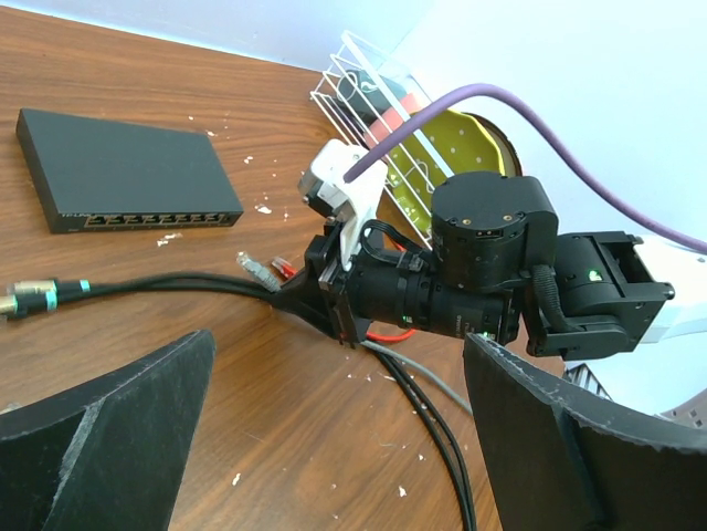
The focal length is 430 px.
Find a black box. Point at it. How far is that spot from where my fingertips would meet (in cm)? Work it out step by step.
Where the fingertips would meet: at (336, 340), depth ≈ 14.8 cm
Black box: at (104, 174), depth ≈ 34.0 cm
Ahead = object depth - fingertip depth = 34.0 - 14.8 = 19.2 cm
Right of the fingertips ≈ -19.6 cm
Down from the fingertips ≈ -10.0 cm
Total distance = √(ahead² + right² + down²) = √(19.2² + (-19.6)² + (-10.0)²) = 29.2 cm
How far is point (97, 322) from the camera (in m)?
0.299
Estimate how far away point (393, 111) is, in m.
0.653
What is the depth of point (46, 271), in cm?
29.5
